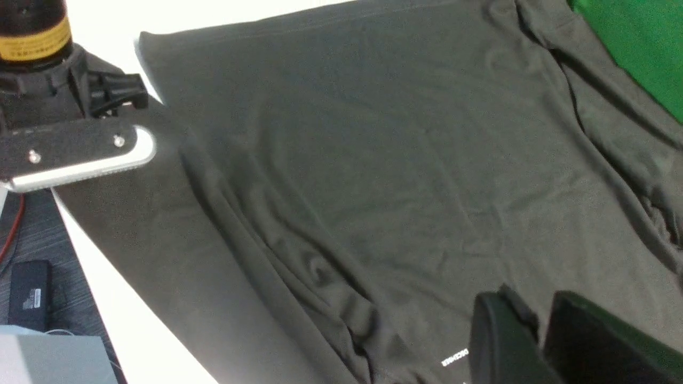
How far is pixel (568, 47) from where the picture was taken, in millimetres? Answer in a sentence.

Pixel (568, 47) appears at a camera distance of 656 millimetres.

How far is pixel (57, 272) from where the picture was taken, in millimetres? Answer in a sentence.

Pixel (57, 272) appears at a camera distance of 1095 millimetres.

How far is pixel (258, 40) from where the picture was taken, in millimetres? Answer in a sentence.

Pixel (258, 40) appears at a camera distance of 554 millimetres.

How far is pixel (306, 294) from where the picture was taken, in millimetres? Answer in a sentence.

Pixel (306, 294) appears at a camera distance of 421 millimetres.

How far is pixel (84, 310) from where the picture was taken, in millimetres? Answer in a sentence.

Pixel (84, 310) appears at a camera distance of 1069 millimetres.

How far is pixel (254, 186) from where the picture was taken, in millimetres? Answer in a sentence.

Pixel (254, 186) appears at a camera distance of 456 millimetres.

